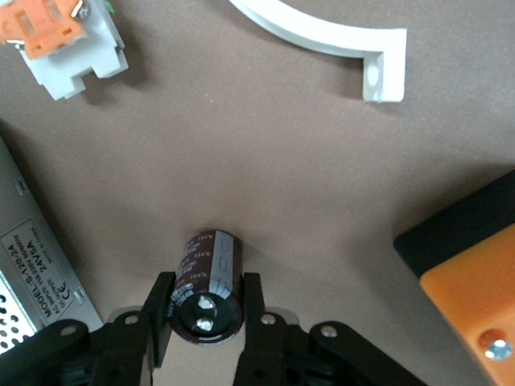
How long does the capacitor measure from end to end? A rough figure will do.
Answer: About 5 cm.
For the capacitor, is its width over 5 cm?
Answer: No.
